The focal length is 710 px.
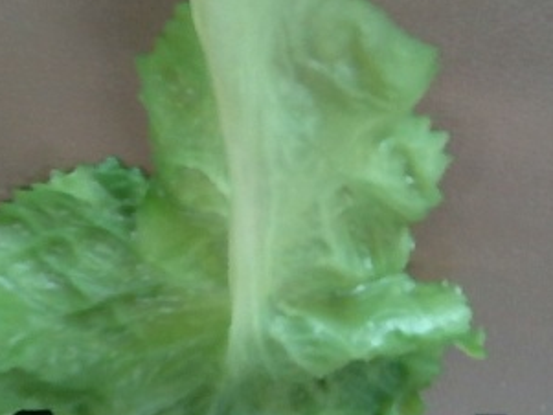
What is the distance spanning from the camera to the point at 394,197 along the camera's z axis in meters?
0.13

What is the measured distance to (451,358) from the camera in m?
0.17

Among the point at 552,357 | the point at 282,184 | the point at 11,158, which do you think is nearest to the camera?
the point at 282,184

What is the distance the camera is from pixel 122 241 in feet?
0.48

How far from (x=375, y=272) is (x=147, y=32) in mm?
62

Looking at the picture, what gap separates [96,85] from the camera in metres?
0.13

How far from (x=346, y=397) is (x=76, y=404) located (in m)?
0.06

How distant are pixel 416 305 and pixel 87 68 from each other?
80mm

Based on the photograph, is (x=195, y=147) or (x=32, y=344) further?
(x=32, y=344)

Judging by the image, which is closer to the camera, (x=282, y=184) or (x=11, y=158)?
(x=282, y=184)

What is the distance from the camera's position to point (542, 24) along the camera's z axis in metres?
0.13

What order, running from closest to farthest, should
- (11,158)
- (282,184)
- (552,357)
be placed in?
1. (282,184)
2. (11,158)
3. (552,357)

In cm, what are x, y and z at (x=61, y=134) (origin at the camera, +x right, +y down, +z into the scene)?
(-4.1, -1.4, 13.9)

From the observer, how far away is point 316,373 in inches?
5.61

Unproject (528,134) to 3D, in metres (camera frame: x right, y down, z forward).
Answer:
(0.051, -0.015, 0.142)

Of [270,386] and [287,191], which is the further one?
[270,386]

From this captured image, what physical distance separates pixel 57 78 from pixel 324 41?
0.06 meters

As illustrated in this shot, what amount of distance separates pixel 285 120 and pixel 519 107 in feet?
0.19

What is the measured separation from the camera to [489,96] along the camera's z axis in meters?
0.14

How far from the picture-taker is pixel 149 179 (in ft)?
0.47

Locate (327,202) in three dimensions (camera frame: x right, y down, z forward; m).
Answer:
(0.009, -0.001, 0.124)

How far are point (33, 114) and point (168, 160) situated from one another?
0.093ft

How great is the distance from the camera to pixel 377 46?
102 mm
